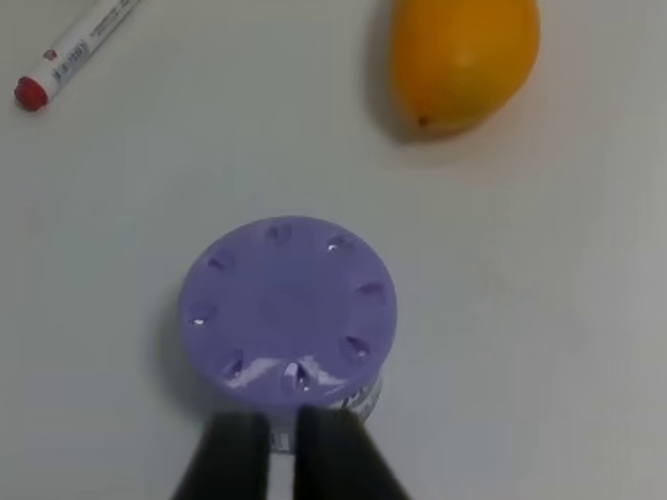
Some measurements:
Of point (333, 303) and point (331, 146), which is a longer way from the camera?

point (331, 146)

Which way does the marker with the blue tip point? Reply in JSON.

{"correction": "The marker's tip is red, not blue", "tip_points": "lower left"}

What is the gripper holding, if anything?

It isn't holding anything

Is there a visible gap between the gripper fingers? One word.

Yes

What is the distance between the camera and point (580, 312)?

41.5 centimetres

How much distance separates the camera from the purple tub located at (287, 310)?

34.9 centimetres

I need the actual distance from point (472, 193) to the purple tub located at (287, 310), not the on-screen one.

12.9 centimetres

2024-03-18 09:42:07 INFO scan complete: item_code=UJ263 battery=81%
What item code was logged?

UJ263

